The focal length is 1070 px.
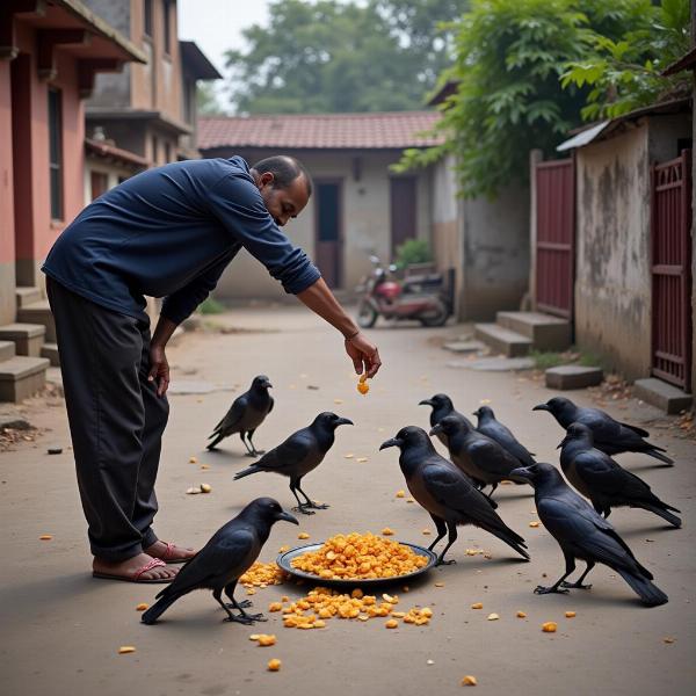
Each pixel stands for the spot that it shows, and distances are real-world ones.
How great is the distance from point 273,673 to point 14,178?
10706 millimetres

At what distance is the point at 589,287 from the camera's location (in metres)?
13.2

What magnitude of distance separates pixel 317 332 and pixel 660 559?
14.6 m

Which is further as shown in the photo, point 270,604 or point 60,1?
point 60,1

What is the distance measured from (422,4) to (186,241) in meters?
39.5

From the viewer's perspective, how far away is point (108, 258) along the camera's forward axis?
4.79m

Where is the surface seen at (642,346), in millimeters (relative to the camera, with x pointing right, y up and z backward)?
(2955, 17, -10797)

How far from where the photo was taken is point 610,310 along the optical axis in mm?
12125

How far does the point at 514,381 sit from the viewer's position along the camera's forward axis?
12445 mm

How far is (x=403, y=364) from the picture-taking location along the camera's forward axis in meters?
14.4

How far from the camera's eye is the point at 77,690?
12.2ft

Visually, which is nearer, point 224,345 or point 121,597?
point 121,597

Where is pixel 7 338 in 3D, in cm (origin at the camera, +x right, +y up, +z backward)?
(-360, 10, -1136)

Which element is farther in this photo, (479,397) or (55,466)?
(479,397)

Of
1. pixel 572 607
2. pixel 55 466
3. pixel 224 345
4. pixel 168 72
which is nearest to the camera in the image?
pixel 572 607

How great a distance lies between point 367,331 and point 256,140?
8.61 meters

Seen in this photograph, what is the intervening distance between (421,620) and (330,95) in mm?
40109

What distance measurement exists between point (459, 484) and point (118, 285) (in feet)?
6.27

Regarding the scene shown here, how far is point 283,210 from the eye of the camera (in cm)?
498

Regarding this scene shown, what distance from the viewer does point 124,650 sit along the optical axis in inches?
159

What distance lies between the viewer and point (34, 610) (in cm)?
457

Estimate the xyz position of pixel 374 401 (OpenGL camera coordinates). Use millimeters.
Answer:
(268, -553, -11023)

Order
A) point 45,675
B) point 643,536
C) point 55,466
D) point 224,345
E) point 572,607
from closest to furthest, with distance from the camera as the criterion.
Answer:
point 45,675 < point 572,607 < point 643,536 < point 55,466 < point 224,345
